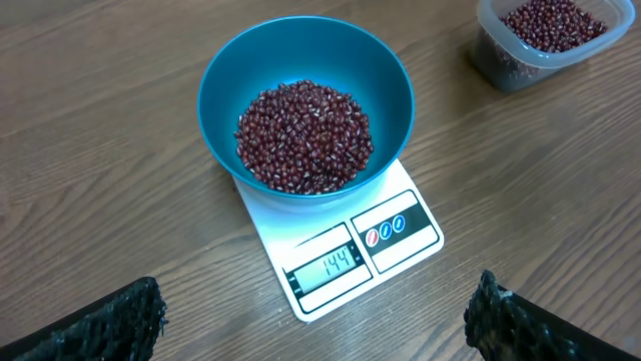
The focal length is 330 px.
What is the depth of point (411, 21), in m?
0.427
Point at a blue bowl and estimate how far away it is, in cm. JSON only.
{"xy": [296, 48], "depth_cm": 30.1}
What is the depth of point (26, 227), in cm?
30.3
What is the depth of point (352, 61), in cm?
30.1
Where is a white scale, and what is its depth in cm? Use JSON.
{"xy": [342, 244], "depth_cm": 28.9}
